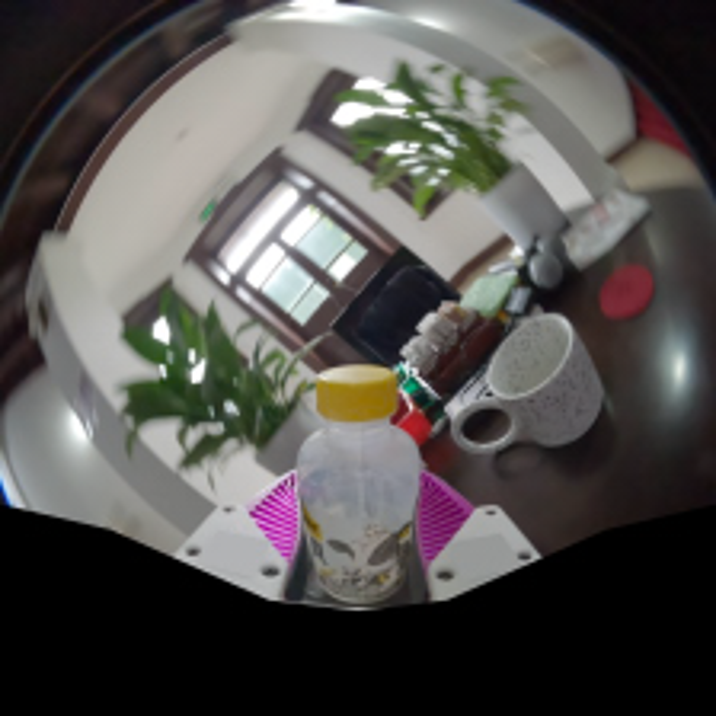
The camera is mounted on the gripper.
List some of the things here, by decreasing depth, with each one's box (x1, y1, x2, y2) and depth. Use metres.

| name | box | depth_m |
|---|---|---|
| black monitor | [332, 246, 460, 368] | 0.935 |
| green potted plant | [121, 288, 323, 489] | 0.439 |
| red bottle cap | [396, 409, 432, 444] | 0.374 |
| dark gray round object | [527, 253, 563, 291] | 0.318 |
| white speckled mug | [451, 313, 604, 454] | 0.241 |

